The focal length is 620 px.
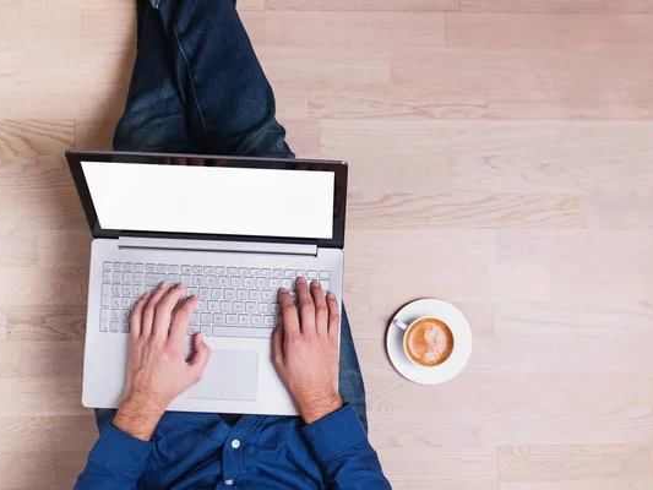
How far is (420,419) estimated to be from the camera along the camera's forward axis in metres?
1.23

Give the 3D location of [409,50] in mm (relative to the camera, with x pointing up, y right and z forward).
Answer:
(385, 165, 1242)

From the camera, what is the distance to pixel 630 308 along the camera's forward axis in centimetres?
126

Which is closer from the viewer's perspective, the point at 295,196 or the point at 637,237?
the point at 295,196

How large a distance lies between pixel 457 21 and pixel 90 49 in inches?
28.7

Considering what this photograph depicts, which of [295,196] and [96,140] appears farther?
[96,140]

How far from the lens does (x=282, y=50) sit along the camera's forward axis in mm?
1230

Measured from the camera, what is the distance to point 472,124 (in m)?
1.24

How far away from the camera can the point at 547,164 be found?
125 centimetres

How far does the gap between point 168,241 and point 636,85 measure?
3.18 ft

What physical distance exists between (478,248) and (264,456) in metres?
0.57

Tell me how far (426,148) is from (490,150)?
0.41ft

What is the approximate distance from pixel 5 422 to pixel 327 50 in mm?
959

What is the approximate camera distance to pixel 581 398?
125cm

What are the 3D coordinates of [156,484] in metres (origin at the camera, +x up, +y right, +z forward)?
(-0.39, -0.28, 1.02)

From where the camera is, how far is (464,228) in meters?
1.24

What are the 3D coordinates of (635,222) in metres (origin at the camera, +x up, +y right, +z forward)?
(0.05, 0.62, 1.26)

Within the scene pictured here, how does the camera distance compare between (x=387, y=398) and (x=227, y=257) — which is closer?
(x=227, y=257)

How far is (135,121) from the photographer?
43.9 inches

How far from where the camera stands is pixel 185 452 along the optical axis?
1.02 meters

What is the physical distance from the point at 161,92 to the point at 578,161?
2.69 feet
